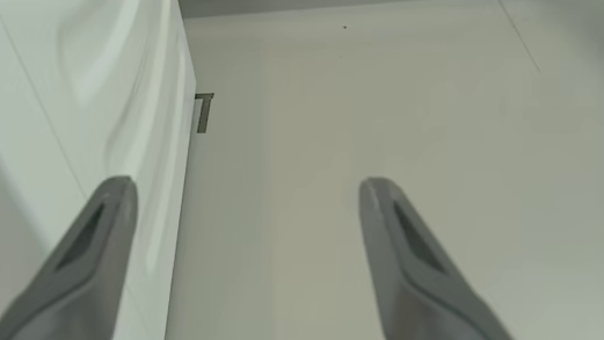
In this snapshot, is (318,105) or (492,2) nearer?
(318,105)

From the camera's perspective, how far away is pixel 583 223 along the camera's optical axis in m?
0.57

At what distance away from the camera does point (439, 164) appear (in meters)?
0.64

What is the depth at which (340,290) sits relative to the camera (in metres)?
0.53

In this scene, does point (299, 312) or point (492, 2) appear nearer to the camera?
point (299, 312)

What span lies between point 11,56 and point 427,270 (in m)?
0.23

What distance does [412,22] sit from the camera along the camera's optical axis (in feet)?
2.79

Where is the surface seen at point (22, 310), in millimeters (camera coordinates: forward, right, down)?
(73, -39, 19)

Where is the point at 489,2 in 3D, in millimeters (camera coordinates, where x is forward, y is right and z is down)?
(870, 264, -243)

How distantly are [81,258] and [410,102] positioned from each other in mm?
659

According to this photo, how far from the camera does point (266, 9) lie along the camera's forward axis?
0.91m

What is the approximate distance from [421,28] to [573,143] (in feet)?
0.91

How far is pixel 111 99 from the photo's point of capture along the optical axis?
1.262 ft

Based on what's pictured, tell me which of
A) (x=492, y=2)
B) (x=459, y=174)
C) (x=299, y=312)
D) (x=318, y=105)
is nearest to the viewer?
(x=299, y=312)

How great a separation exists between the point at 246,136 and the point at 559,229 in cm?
34.7

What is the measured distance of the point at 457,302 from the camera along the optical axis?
8.3cm

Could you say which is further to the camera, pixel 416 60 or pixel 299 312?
pixel 416 60

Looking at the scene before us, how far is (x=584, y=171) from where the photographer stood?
621 mm

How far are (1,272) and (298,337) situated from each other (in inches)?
10.89

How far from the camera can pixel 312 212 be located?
0.60 m

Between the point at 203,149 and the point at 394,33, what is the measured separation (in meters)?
0.34

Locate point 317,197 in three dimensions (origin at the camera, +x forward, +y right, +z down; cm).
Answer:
(61.3, 1.1, 2.8)

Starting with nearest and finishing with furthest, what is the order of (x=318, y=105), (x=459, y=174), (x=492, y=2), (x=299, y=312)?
(x=299, y=312) → (x=459, y=174) → (x=318, y=105) → (x=492, y=2)
